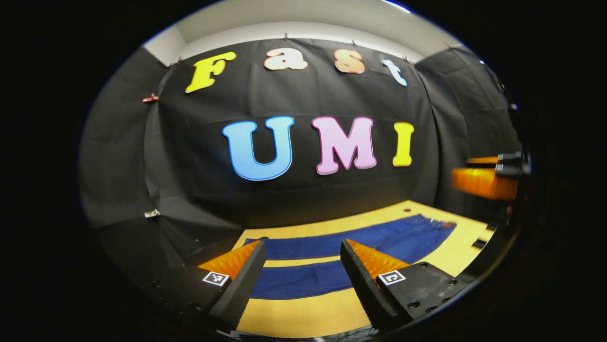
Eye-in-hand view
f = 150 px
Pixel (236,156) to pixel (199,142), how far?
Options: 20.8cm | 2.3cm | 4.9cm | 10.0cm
20.8cm
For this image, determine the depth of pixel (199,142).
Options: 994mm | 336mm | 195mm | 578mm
578mm
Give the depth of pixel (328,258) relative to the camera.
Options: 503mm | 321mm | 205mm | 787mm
503mm
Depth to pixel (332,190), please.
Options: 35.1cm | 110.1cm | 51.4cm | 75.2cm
75.2cm
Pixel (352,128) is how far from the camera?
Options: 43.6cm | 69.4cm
69.4cm
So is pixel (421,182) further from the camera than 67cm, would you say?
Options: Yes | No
Yes
